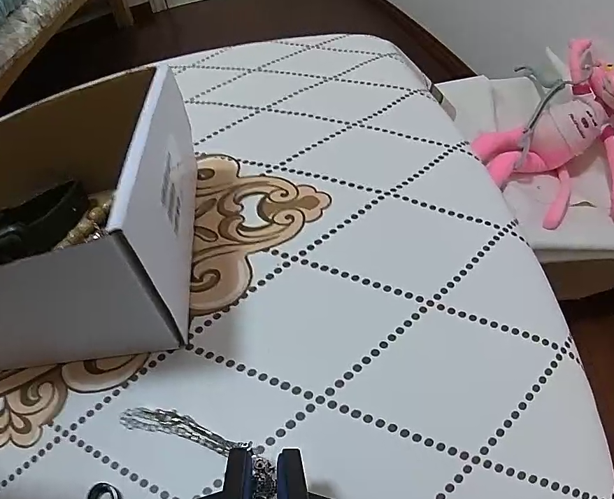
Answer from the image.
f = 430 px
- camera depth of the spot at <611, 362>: 602 millimeters.
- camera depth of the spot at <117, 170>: 232 millimeters.
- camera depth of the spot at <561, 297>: 597 millimeters.
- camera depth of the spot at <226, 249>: 203 millimeters.
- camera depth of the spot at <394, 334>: 169 millimeters.
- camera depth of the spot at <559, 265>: 545 millimeters.
